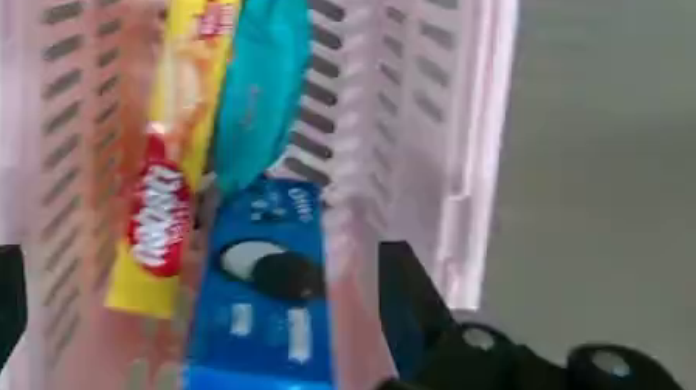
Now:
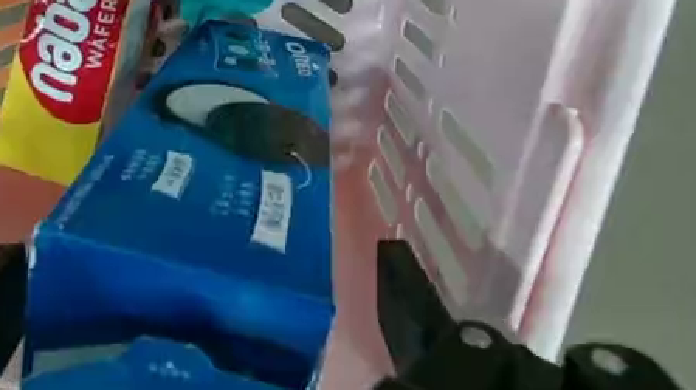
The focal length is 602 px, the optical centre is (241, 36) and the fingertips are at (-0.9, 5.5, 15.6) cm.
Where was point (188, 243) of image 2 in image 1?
[261, 363]
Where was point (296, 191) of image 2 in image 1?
[312, 319]
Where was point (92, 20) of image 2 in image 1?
[172, 215]
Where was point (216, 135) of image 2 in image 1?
[258, 285]
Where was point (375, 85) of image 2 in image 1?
[356, 210]
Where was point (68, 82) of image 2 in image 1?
[159, 253]
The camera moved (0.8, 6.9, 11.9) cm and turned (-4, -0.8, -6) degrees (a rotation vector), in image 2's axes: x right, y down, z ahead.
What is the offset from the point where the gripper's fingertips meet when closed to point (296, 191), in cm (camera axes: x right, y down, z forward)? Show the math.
Match in image 1: (312, 319)
Lens distortion: small
Without the rotation = (312, 319) rotated by (4, 0.8, 6) degrees = (291, 276)
Shift in y = 276 − 191 = 85 px
Pixels from centre = 276 − 36 = 240 px
Depth = (focal length × move down − pixels from centre × move ahead) ÷ shift = (602 × 6.9 − 240 × 11.9) ÷ 85 = (4153.8 − 2856) ÷ 85 = 1297.8 ÷ 85 = 15.3 cm
Right of the camera = (x − centre x) × depth ÷ focal length = (296 − 241) × 15.3 ÷ 602 = 1.4 cm
Down from the camera = (y − centre y) × depth ÷ focal length = (191 − 36) × 15.3 ÷ 602 = 3.9 cm
From the fingertips = (right, down, depth) − fingertips = (1.4, 3.9, 15.3) − (-0.9, 5.5, 15.6) = (2.3, -1.6, -0.3) cm
If I closed now, would that point be between the fingertips? maybe
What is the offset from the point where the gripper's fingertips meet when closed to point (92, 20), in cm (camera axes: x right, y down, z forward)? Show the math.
Match in image 1: (172, 215)
Lens distortion: small
Without the rotation = (172, 215) rotated by (4, 0.8, 6) degrees = (166, 162)
Shift in y = 162 − 20 = 142 px
Pixels from centre = 162 − 36 = 126 px
Depth = (focal length × move down − pixels from centre × move ahead) ÷ shift = (602 × 6.9 − 126 × 11.9) ÷ 142 = (4153.8 − 1499.4) ÷ 142 = 2654.4 ÷ 142 = 18.7 cm
Right of the camera = (x − centre x) × depth ÷ focal length = (92 − 241) × 18.7 ÷ 602 = -4.6 cm
Down from the camera = (y − centre y) × depth ÷ focal length = (20 − 36) × 18.7 ÷ 602 = -0.5 cm
From the fingertips = (right, down, depth) − fingertips = (-4.6, -0.5, 18.7) − (-0.9, 5.5, 15.6) = (-3.7, -6.0, 3.1) cm
If I closed now, would that point be between the fingertips? no
